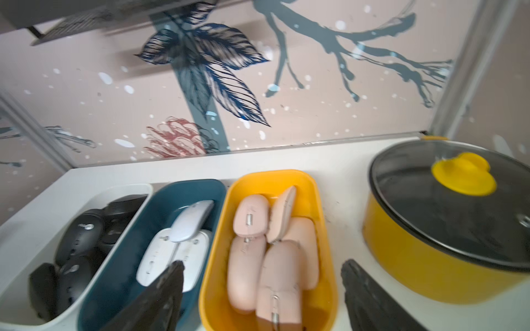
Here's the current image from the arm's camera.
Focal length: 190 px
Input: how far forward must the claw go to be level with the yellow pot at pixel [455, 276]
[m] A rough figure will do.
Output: 0.06 m
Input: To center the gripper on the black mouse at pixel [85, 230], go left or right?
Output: left
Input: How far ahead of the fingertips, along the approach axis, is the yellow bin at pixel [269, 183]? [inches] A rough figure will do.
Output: 10 in
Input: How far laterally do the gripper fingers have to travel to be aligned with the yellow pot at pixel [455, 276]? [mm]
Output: right 190 mm
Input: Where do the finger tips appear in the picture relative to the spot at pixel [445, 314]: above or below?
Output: above
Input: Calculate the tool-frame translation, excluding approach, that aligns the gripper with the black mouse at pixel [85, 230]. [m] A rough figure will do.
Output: left 0.32 m and down 0.16 m
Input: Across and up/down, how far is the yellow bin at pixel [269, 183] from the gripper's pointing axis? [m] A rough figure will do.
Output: right 0.01 m and down 0.11 m
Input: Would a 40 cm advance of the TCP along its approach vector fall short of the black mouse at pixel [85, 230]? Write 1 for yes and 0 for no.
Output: 0
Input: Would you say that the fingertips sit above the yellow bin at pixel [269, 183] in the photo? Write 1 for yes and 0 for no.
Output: 0
